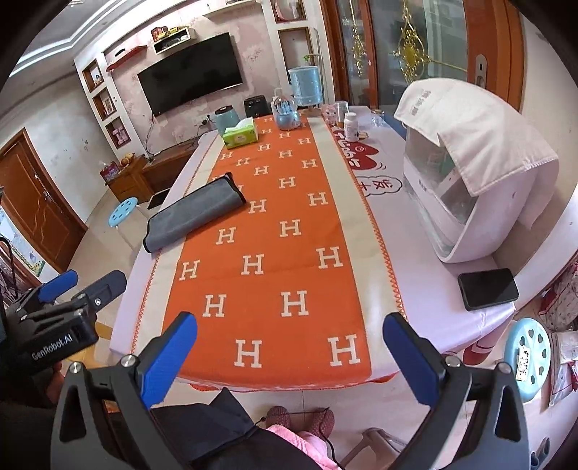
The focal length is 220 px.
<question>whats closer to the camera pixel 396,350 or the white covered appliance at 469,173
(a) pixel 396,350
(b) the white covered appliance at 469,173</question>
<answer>(a)</answer>
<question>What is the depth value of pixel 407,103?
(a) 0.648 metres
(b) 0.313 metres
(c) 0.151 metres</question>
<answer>(b)</answer>
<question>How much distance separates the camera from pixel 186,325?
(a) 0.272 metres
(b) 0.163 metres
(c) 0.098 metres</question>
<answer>(c)</answer>
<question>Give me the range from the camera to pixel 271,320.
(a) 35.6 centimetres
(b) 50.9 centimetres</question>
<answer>(a)</answer>
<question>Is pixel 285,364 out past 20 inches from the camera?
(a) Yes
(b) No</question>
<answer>(b)</answer>
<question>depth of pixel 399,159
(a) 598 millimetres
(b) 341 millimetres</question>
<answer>(a)</answer>
